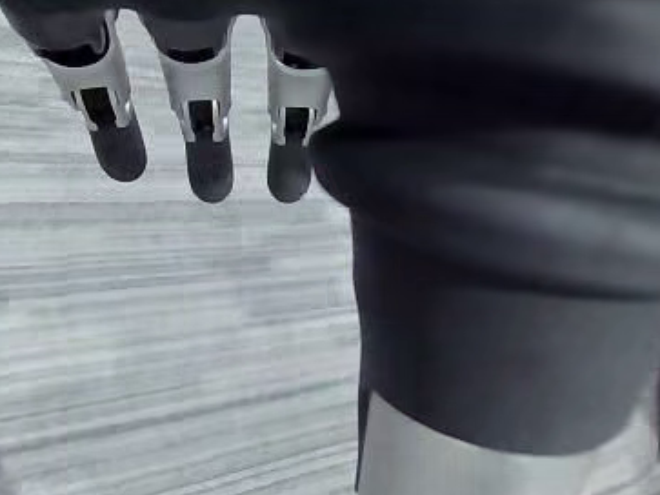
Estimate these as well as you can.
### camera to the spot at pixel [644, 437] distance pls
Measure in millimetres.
1007

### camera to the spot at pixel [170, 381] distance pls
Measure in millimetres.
563

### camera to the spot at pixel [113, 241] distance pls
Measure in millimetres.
559

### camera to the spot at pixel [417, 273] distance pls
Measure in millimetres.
64

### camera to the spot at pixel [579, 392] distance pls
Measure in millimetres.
66

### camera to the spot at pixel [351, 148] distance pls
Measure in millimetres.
66

